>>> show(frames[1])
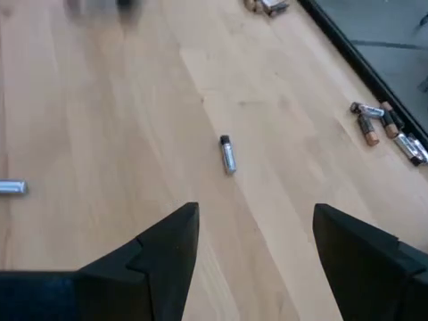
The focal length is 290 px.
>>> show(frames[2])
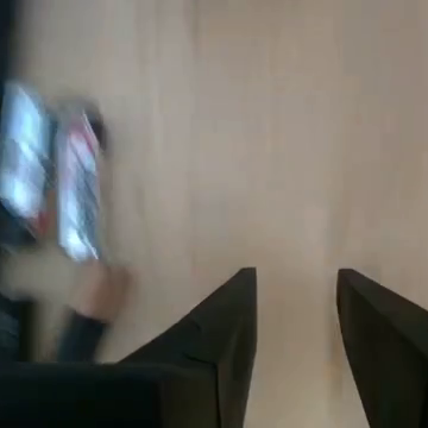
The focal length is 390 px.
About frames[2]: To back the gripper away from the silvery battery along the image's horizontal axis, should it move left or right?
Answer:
Right
